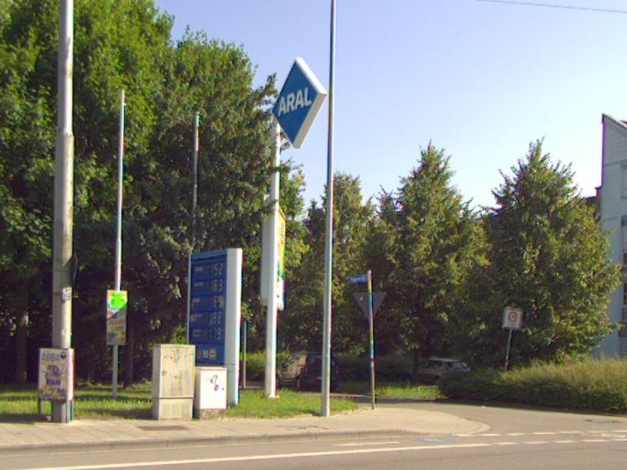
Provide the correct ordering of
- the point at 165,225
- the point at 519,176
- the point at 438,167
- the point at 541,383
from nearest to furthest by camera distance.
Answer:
the point at 165,225, the point at 541,383, the point at 519,176, the point at 438,167

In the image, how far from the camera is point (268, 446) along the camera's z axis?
41.6 ft

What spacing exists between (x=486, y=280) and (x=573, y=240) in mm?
3115

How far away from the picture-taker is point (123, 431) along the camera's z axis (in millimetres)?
13146

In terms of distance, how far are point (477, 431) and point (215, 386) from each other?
202 inches

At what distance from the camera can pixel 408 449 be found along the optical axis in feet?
42.2

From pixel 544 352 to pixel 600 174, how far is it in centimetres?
1822

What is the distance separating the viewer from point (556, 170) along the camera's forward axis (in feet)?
104

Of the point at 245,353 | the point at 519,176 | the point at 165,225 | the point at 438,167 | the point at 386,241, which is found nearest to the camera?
the point at 165,225

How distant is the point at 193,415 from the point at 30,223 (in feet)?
22.7

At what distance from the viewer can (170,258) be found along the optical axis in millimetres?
20805

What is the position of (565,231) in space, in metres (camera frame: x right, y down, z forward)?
(8.74, -0.02, 31.42)

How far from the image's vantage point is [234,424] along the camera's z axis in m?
14.7

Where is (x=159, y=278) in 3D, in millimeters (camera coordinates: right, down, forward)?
(-4123, 1088, 22192)

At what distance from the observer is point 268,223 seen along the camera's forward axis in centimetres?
2160

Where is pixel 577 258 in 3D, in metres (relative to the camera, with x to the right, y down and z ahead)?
(8.90, 0.84, 30.44)

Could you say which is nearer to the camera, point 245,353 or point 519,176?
point 519,176

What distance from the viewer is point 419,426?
16625 mm

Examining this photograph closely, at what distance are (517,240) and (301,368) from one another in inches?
457

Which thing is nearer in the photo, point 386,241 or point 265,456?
point 265,456

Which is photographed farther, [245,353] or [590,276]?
[245,353]

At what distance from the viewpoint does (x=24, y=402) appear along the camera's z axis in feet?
50.4

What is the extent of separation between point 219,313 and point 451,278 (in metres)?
20.4
